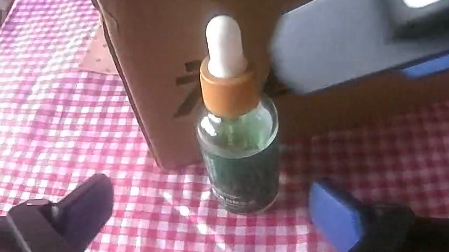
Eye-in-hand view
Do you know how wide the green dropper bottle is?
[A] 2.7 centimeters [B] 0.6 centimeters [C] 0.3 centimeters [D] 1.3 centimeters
A

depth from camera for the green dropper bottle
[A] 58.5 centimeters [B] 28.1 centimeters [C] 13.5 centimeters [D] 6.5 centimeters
C

